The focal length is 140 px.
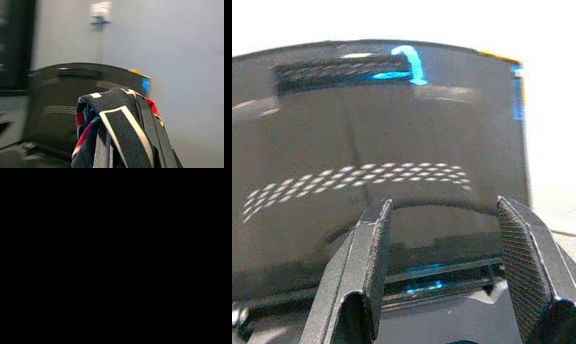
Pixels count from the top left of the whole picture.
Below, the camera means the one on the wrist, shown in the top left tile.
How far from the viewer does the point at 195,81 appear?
423mm

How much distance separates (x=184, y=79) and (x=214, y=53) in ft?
0.350

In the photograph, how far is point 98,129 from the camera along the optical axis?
0.258ft

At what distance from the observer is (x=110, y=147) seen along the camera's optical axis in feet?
0.214

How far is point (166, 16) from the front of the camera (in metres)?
0.469

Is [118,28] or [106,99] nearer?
[106,99]

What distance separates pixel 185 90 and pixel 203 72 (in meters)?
0.071

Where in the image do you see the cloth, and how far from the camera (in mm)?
(119, 133), 64 mm

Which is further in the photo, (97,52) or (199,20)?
(97,52)

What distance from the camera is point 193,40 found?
432 mm

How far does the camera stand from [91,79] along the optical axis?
40.7 centimetres

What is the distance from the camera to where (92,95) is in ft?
0.279

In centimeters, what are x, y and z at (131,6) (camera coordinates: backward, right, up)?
(-51.7, 7.2, 27.7)

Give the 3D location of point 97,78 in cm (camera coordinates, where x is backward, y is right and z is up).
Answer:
(-40.0, -4.2, 1.2)

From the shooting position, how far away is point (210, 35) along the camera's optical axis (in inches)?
16.34

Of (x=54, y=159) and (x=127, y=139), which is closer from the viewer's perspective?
(x=127, y=139)

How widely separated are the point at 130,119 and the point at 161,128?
19 millimetres
